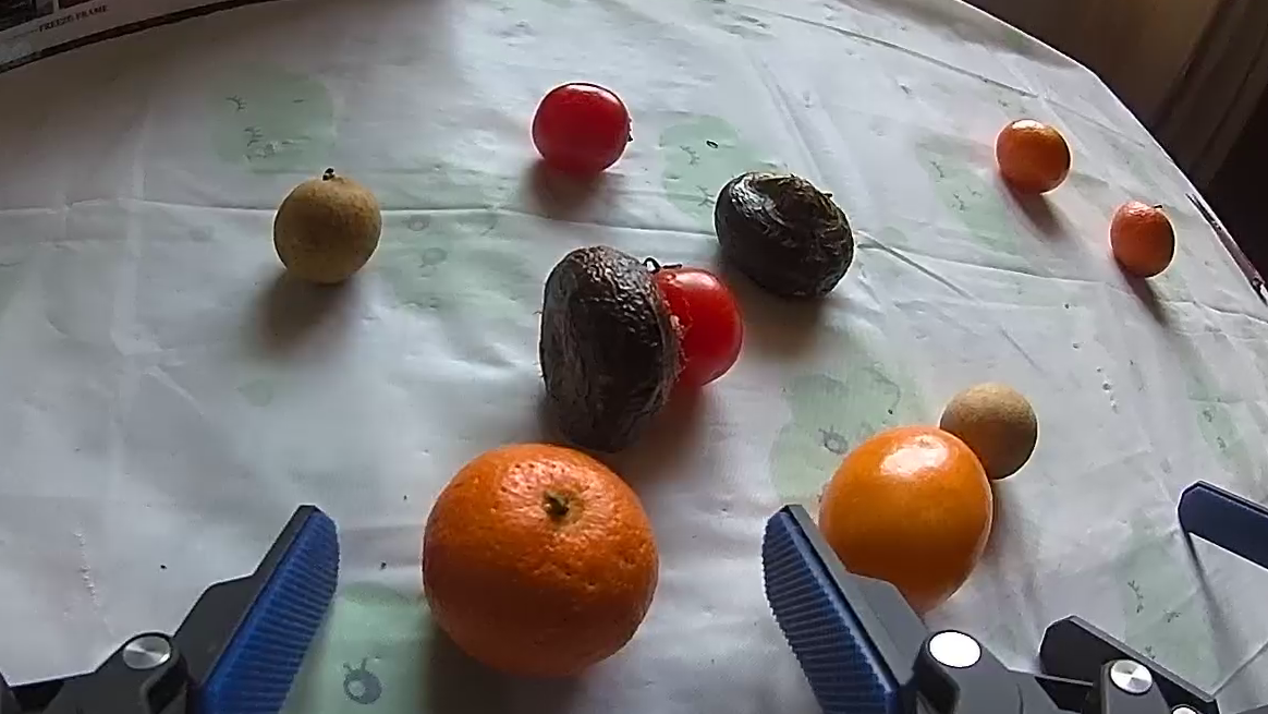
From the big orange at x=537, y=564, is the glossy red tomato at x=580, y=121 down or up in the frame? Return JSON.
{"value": "up"}
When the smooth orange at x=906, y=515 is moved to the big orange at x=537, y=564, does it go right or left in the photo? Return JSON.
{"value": "left"}
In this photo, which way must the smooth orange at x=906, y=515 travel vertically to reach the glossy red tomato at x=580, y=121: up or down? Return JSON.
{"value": "up"}
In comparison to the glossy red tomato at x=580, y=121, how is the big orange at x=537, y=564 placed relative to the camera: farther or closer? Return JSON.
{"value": "closer"}
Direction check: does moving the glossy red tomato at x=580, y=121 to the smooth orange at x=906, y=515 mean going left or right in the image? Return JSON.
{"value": "right"}
